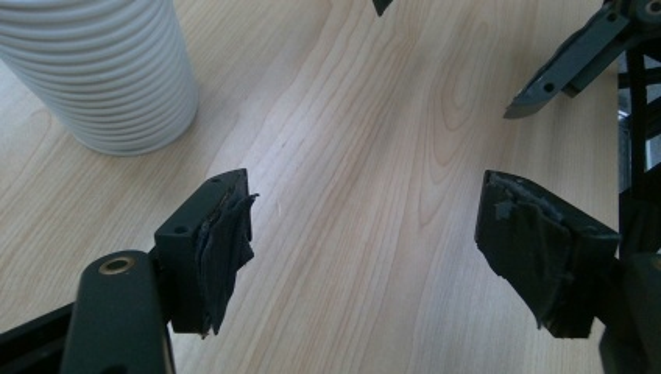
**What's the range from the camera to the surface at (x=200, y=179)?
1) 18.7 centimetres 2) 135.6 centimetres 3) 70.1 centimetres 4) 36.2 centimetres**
1) 18.7 centimetres

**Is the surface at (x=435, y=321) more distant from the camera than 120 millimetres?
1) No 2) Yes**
2) Yes

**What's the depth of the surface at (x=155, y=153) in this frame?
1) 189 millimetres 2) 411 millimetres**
1) 189 millimetres

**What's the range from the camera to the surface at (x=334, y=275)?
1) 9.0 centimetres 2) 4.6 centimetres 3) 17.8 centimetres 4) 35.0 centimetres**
3) 17.8 centimetres

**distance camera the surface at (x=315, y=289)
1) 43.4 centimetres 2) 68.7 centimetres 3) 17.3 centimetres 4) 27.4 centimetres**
3) 17.3 centimetres

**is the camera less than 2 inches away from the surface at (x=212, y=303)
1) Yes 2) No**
2) No

